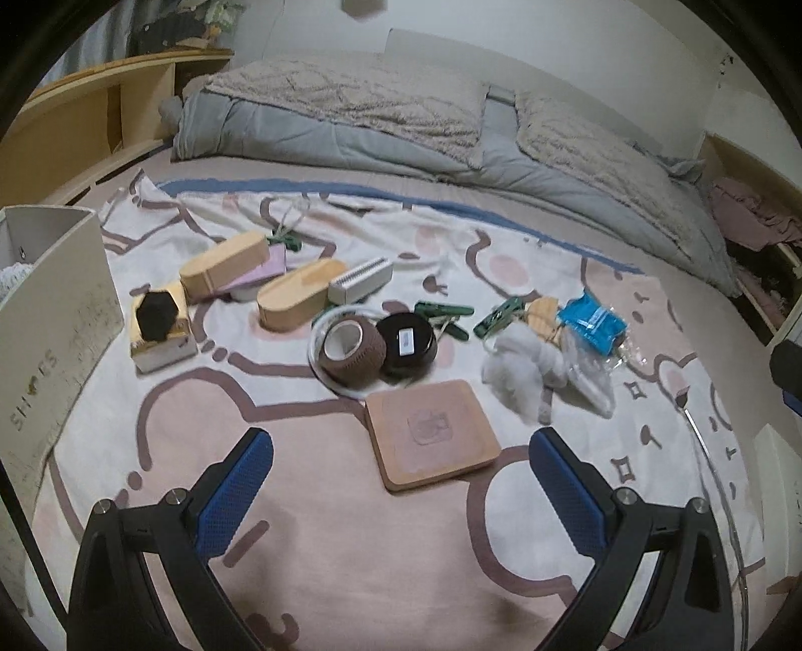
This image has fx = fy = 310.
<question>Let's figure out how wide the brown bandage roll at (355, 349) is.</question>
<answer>4.2 centimetres</answer>
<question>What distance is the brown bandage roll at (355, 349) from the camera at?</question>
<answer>18.9 centimetres</answer>
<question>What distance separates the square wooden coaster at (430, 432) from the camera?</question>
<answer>17.7 centimetres</answer>
